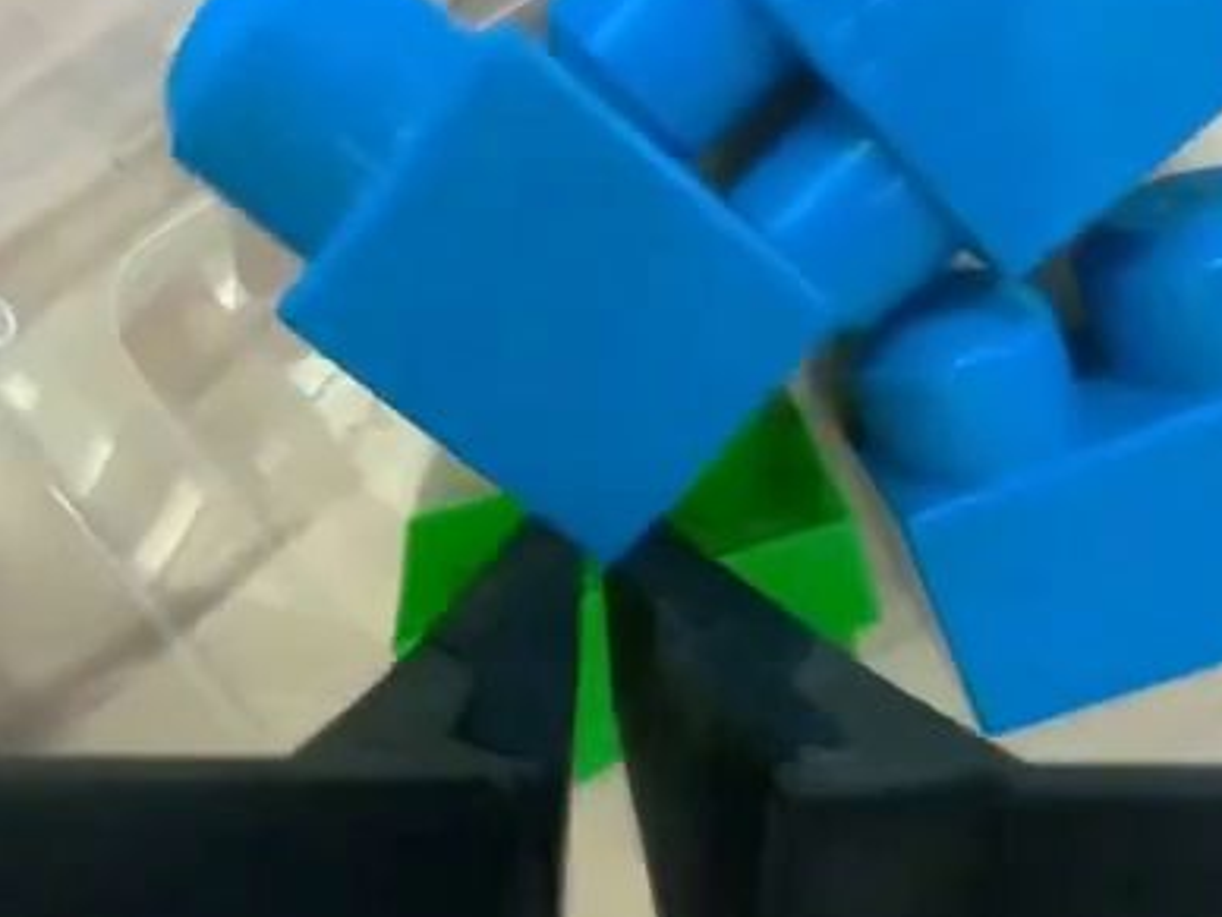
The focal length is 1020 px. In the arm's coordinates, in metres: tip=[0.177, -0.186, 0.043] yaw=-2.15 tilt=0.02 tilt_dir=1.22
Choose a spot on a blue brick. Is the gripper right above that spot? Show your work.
Blue brick: at (1166, 477)
Going straight down, the gripper lands at: (576, 370)
Gap right in the image ≈ 0.071 m
Gap up in the image ≈ 0.001 m
Image right, in the arm's axes = (cos(yaw), sin(yaw)) = (cos(-2.15), sin(-2.15)) = (-0.547, -0.837)
Image up, in the arm's axes = (-sin(yaw), cos(yaw)) = (0.837, -0.547)
Move = gap right × image right + gap up × image up = 0.071 × (-0.547, -0.837) + 0.001 × (0.837, -0.547) = (-0.038, -0.060) m
Target = tip + move = (0.177, -0.186) + (-0.038, -0.060) = (0.139, -0.246) m
Distance to move = √((-0.038)² + (-0.060)²) = 0.071 m
Lined up (within 0.02 m)? 0.071 ≥ 0.02, so no
